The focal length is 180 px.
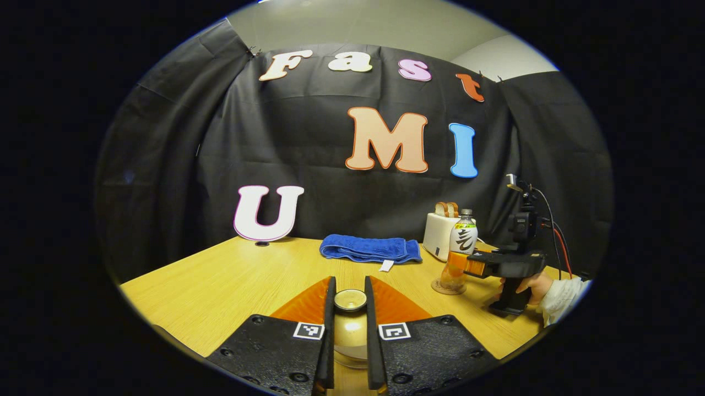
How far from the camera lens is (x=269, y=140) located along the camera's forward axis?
711 mm

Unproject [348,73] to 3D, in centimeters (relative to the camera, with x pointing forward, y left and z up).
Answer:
(65.7, 1.5, 70.8)

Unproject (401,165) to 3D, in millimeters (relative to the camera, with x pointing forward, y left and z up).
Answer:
(693, -205, 164)

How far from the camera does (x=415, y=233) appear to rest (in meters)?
0.705

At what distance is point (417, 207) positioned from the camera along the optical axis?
709 mm

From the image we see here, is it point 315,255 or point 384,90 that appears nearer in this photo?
point 315,255

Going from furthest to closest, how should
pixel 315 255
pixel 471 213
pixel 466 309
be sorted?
pixel 315 255 → pixel 471 213 → pixel 466 309

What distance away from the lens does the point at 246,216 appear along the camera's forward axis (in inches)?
25.21

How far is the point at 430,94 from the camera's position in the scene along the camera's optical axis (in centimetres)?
65.1

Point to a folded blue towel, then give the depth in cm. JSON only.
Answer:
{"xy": [370, 249], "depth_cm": 54.9}

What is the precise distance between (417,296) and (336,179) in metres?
0.559

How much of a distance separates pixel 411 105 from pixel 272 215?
0.847 m

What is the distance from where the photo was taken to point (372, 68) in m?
0.649

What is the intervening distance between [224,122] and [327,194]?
0.680 meters

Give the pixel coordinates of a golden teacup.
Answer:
[350, 336]

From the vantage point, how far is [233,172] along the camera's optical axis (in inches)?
26.62

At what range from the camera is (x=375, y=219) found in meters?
0.718

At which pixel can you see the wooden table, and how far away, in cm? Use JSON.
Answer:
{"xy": [220, 286], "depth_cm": 24.0}

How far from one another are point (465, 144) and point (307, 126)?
2.404ft
